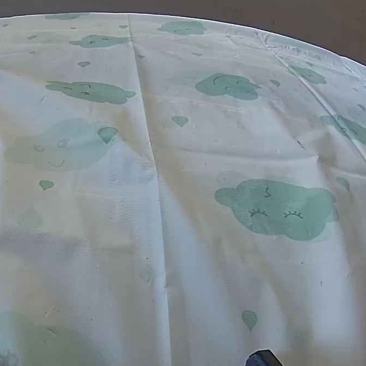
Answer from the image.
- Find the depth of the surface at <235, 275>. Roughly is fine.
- around 0.14 meters
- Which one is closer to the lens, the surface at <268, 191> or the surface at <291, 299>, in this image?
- the surface at <291, 299>
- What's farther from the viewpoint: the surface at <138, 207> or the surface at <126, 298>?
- the surface at <138, 207>
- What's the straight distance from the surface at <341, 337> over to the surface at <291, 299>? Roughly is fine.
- around 0.03 meters
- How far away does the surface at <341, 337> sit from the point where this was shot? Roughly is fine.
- around 0.13 meters
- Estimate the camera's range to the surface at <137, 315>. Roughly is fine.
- around 0.11 meters
